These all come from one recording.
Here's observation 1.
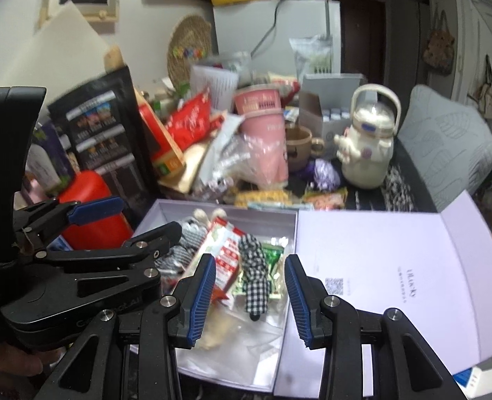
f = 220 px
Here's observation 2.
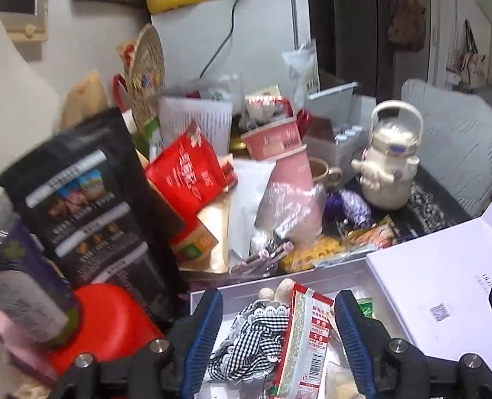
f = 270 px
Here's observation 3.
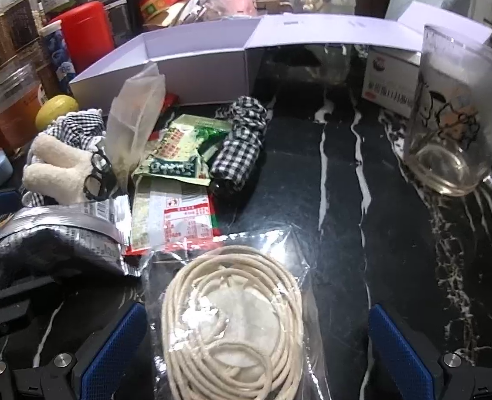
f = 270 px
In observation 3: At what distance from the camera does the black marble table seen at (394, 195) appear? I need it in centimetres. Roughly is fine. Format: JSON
{"estimate_cm": 17}
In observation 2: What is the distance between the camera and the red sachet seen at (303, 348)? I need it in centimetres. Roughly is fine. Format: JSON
{"estimate_cm": 23}
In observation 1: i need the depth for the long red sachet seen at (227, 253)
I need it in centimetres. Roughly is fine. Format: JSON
{"estimate_cm": 27}
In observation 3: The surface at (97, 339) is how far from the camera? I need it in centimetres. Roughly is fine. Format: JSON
{"estimate_cm": 7}
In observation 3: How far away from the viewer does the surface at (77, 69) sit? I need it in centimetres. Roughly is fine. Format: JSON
{"estimate_cm": 32}
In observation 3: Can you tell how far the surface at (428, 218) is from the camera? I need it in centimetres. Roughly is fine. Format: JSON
{"estimate_cm": 15}
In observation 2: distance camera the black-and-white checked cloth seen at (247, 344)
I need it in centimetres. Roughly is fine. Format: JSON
{"estimate_cm": 23}
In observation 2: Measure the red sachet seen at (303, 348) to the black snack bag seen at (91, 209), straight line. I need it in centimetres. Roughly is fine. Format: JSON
{"estimate_cm": 25}
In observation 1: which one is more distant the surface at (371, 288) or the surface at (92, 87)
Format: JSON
{"estimate": "surface at (92, 87)"}
